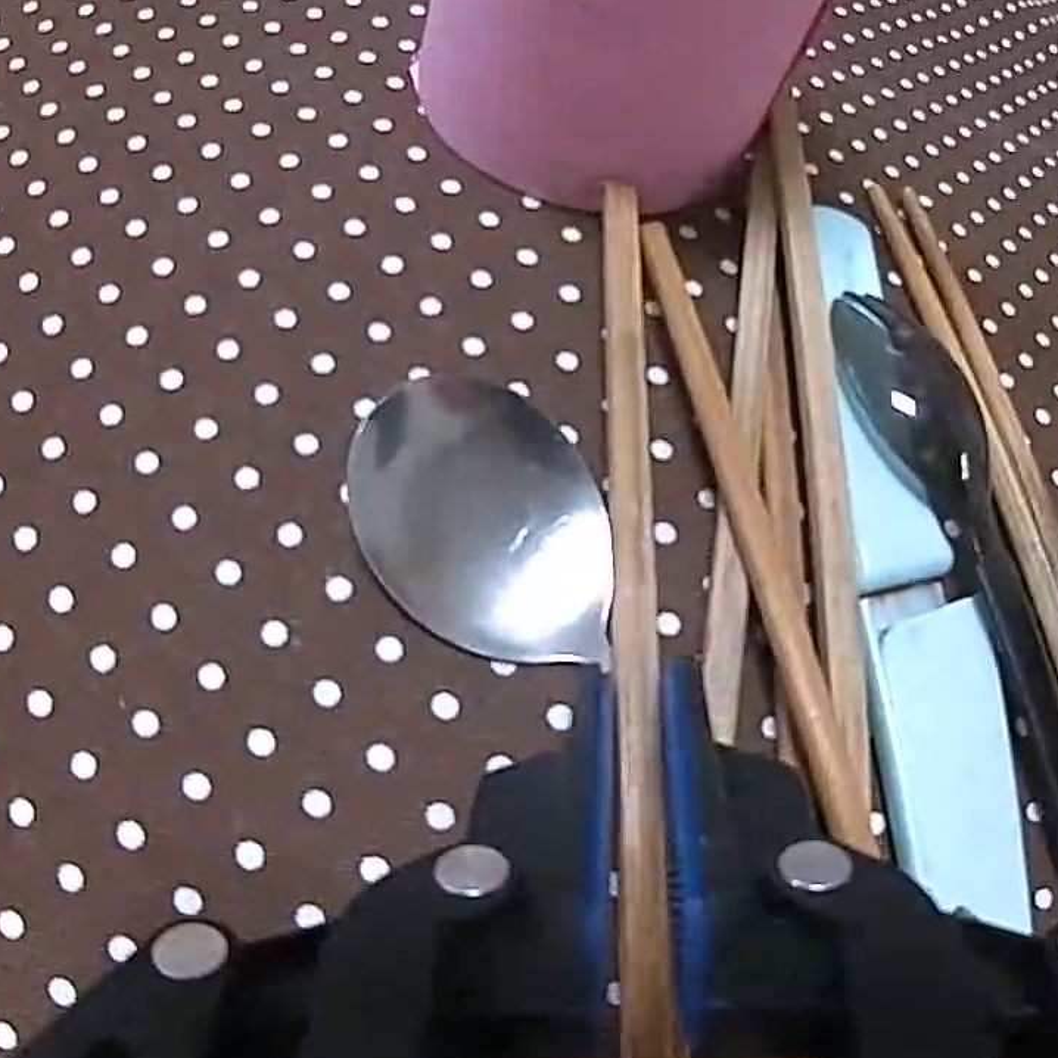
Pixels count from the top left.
Q: If the photo were cut along a vertical line running between the steel spoon at (475, 525) and the dark spoon at (932, 422), which piece would hold the dark spoon at (932, 422), the left or right one?
A: right
Q: Quick one: tapping the dark spoon at (932, 422) to move it farther from the steel spoon at (475, 525). right or left side, as seen in the image?
A: left
